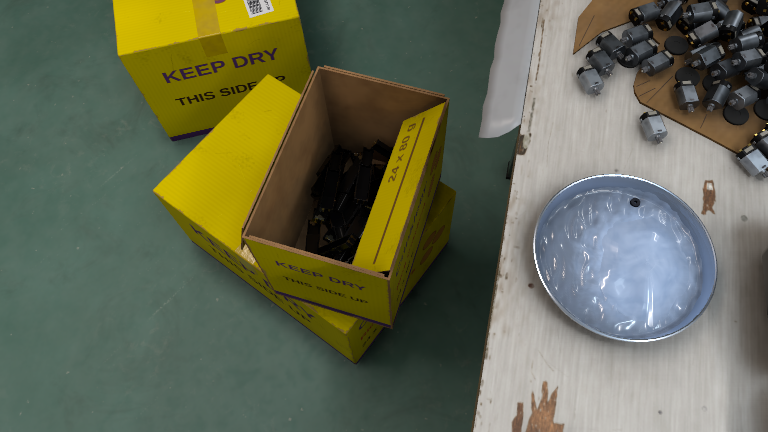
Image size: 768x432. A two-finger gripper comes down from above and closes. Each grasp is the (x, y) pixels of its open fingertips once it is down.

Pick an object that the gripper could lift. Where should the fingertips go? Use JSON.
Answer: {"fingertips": [[632, 135], [672, 128]]}

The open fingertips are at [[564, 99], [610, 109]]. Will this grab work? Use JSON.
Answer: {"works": false, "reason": "misses"}

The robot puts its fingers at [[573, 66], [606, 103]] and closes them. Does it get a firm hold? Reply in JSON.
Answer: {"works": true}

